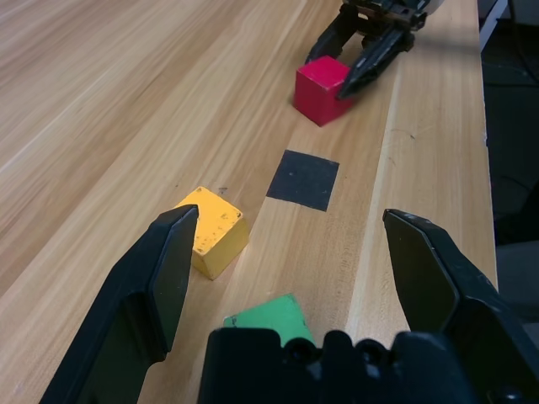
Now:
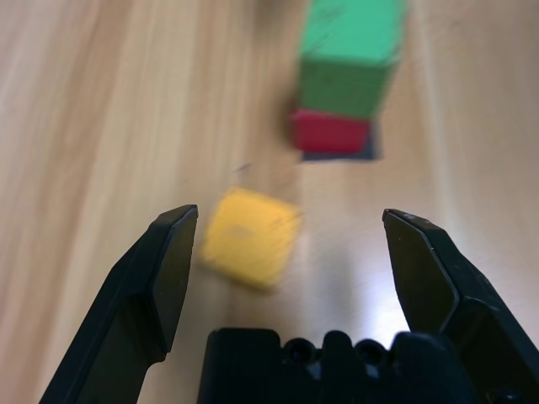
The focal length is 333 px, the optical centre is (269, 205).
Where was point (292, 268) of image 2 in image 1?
[227, 265]
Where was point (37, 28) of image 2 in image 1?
[123, 65]
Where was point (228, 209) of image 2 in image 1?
[193, 198]
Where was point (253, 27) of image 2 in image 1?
[268, 103]
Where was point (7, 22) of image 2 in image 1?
[105, 57]
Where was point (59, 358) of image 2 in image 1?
[29, 276]
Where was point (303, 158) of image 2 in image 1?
[267, 194]
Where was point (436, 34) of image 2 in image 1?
[395, 142]
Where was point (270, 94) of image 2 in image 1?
[262, 147]
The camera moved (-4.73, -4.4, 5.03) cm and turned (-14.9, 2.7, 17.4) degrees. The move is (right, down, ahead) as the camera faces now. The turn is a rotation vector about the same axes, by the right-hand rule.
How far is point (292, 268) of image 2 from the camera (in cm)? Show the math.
Match in image 1: (227, 265)
Lens distortion: small
Without the rotation = (227, 265) rotated by (14.9, -2.7, -17.4) degrees = (219, 191)
Shift in y = 191 - 268 = -77 px
Pixels from centre = 191 - 205 = -14 px
Depth = (focal length * move down - pixels from centre * move ahead) / shift = (333 * (-4.4) - (-14) * 5.03) / (-77) = (-1465.2 - (-70.42)) / (-77) = -1394.78 / (-77) = 18.1 cm
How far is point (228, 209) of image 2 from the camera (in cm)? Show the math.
Match in image 1: (193, 198)
Lens distortion: small
Without the rotation = (193, 198) rotated by (14.9, -2.7, -17.4) degrees = (162, 137)
Shift in y = 137 - 209 = -72 px
Pixels from centre = 137 - 205 = -68 px
Depth = (focal length * move down - pixels from centre * move ahead) / shift = (333 * (-4.4) - (-68) * 5.03) / (-72) = (-1465.2 - (-342.04)) / (-72) = -1123.16 / (-72) = 15.6 cm
